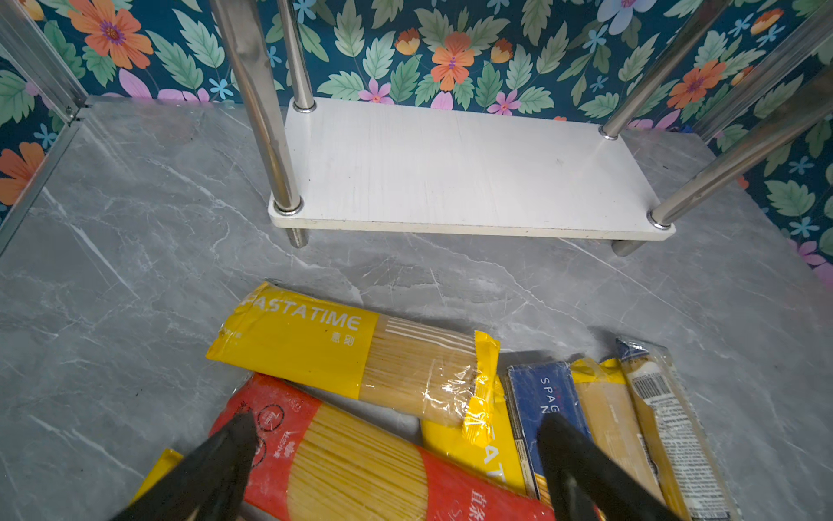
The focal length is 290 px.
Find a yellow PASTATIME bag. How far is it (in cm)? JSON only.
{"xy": [296, 337], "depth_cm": 27.5}
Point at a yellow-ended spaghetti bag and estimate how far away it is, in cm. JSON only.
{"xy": [406, 366], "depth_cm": 26.6}
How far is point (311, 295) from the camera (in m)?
0.34
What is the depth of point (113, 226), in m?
0.35
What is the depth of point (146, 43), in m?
0.42
